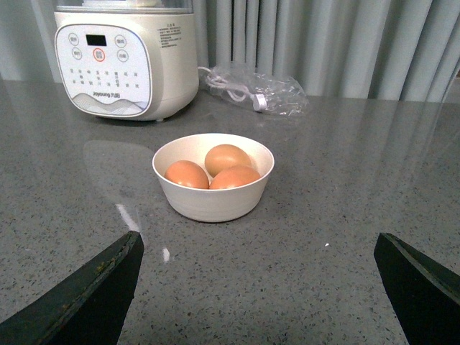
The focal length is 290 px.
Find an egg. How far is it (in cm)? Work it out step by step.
Position in the image: (184, 172)
Opposite edges: (168, 167), (208, 180)
Apparent span = sqrt((208 - 168)**2 + (180 - 167)**2) = 42 px
Physical span ~ 4.2 cm
Depth = focal length * physical span / apparent span = 290 * 4.2 / 42 = 29.0 cm
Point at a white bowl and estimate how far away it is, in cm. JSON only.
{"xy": [203, 205], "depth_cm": 25.1}
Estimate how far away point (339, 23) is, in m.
0.613
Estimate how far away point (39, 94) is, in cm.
67.7
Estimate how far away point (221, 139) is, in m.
0.335
